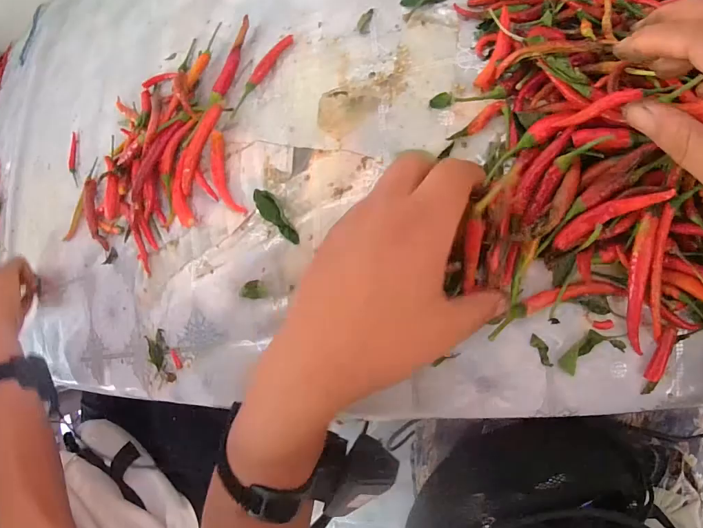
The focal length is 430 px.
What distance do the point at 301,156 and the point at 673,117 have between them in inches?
9.14

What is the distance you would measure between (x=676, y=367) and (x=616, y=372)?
0.135 ft

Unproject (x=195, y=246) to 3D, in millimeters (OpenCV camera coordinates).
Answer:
(-127, -15, 325)

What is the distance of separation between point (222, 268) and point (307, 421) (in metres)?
0.165

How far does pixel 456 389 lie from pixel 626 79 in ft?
0.713

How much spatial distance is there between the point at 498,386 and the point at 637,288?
0.101 m

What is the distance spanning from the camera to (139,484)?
50.3cm

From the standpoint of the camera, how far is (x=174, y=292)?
13.08 inches

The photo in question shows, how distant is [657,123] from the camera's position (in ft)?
0.430

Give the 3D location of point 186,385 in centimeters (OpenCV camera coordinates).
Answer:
(-14.0, 9.6, 32.3)

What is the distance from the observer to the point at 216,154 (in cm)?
31.4

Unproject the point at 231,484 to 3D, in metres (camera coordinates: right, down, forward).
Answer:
(-0.072, 0.118, 0.207)

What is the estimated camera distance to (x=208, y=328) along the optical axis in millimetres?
315

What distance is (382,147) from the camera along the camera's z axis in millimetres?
269

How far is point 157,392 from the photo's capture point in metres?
0.339

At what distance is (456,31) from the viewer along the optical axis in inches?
10.14

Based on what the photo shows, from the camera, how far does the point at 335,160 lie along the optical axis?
0.929ft
